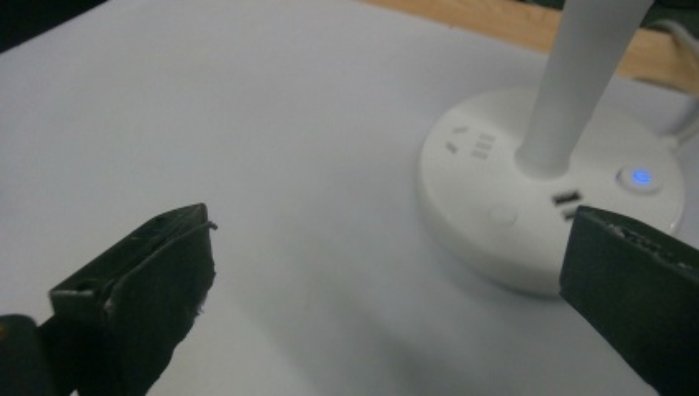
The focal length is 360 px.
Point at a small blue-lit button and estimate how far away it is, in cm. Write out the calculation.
Pixel: (637, 177)
Endpoints: (619, 180), (658, 180)
Apparent span = 658 - 619 = 39 px
Physical span ~ 1.6 cm
Depth = focal length * physical span / apparent span = 360 * 1.6 / 39 = 14.8 cm
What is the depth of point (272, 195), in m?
0.221
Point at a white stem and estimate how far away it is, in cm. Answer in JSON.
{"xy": [600, 22], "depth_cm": 10.8}
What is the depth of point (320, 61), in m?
0.297
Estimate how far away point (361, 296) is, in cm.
17.6
